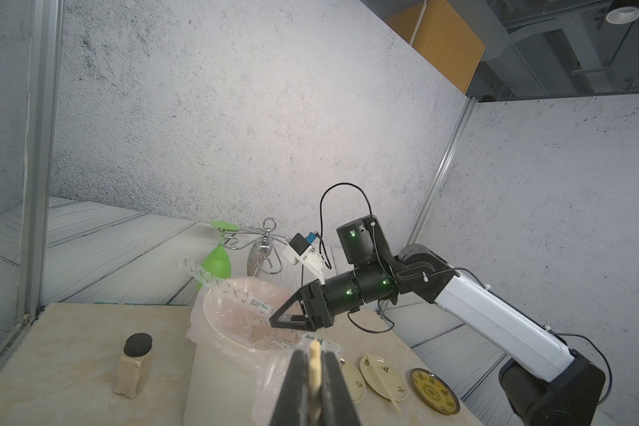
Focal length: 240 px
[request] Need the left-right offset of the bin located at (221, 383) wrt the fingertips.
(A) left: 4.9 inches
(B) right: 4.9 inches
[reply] A
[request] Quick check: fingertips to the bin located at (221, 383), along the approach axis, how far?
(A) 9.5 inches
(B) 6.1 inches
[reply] B
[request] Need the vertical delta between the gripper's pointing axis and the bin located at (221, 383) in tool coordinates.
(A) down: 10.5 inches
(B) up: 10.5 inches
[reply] A
